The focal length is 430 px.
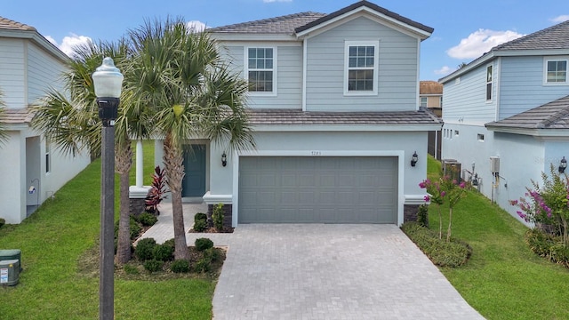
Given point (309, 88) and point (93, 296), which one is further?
point (309, 88)

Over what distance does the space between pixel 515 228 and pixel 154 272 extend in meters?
10.1

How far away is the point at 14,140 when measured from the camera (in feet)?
39.0

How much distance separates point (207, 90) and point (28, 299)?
478 cm

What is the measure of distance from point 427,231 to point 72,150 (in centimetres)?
885

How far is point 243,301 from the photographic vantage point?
23.8 feet

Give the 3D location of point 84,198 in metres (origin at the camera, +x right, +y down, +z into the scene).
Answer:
(-7.19, 1.39, 15.30)

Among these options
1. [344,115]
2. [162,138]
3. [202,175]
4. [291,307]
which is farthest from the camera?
[202,175]

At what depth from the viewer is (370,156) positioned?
12438 millimetres

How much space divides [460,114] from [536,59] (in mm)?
6655

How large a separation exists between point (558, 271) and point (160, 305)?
8031 mm

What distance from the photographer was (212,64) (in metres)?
8.48

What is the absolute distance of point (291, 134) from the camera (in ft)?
40.5

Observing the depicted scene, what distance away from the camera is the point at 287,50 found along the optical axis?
43.3 ft

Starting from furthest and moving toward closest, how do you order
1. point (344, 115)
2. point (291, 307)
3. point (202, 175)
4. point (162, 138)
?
1. point (202, 175)
2. point (344, 115)
3. point (162, 138)
4. point (291, 307)

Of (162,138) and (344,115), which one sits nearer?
(162,138)

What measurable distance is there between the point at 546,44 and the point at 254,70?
10192 mm

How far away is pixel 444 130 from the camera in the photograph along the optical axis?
25359mm

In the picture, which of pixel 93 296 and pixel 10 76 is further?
pixel 10 76

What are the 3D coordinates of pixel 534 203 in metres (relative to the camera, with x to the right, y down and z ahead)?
(6.23, 1.07, 10.62)

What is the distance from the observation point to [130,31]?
8297mm

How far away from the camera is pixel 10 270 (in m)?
7.58

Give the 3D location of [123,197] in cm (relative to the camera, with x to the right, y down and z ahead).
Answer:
(-341, 80, 902)
